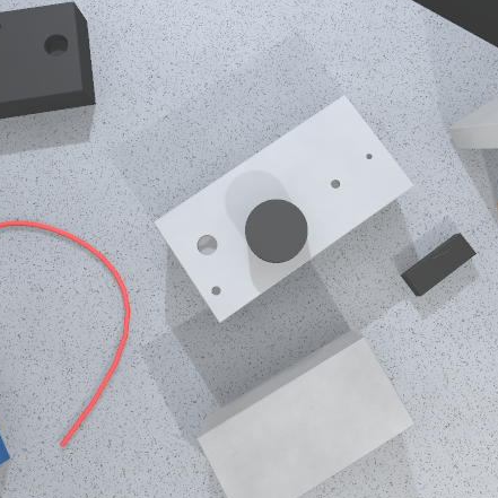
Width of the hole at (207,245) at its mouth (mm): 15 mm
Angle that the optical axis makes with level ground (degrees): 85 degrees
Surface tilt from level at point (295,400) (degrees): 0 degrees
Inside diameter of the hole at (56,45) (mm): 20 mm
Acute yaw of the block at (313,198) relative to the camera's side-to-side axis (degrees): 34 degrees
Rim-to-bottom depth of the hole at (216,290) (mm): 5 mm
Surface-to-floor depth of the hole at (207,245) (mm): 6 mm
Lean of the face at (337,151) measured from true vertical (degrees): 90 degrees
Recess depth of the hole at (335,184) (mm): 4 mm
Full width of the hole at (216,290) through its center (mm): 7 mm
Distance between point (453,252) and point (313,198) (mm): 126 mm
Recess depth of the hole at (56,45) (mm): 9 mm
